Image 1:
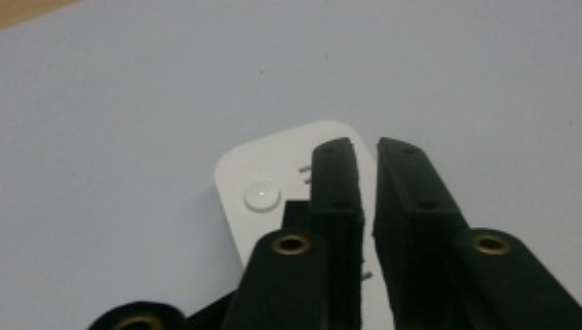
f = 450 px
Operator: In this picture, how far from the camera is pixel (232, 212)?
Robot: 183 mm
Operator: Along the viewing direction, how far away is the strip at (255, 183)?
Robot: 188 mm
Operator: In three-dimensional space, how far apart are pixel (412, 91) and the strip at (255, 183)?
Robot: 122 mm
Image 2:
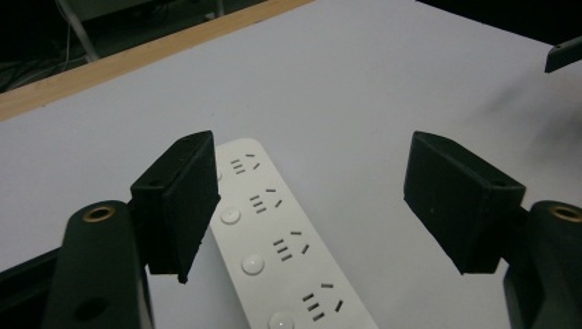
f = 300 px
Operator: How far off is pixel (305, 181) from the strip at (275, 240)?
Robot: 84 mm
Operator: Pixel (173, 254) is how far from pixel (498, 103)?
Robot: 407 mm
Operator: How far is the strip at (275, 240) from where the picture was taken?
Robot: 211 mm
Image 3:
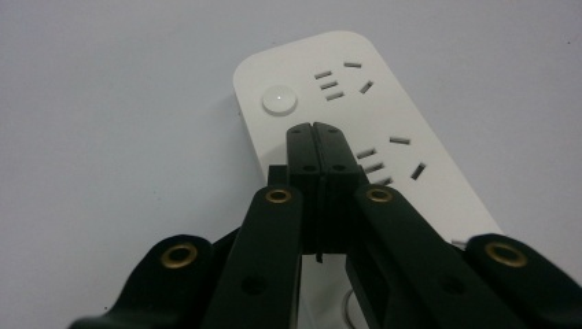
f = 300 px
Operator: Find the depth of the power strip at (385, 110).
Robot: 122 mm
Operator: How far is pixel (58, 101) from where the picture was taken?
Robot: 176 mm
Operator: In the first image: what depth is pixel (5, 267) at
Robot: 215 mm
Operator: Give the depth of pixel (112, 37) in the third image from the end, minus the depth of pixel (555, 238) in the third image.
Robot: 194 mm
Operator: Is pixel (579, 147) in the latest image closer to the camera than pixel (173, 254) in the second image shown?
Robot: no
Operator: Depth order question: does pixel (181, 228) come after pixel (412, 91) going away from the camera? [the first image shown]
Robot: no
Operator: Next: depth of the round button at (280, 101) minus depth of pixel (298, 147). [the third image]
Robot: 32 mm
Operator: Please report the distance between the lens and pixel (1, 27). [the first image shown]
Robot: 348 mm
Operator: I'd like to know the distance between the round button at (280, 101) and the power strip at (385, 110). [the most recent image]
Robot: 43 mm
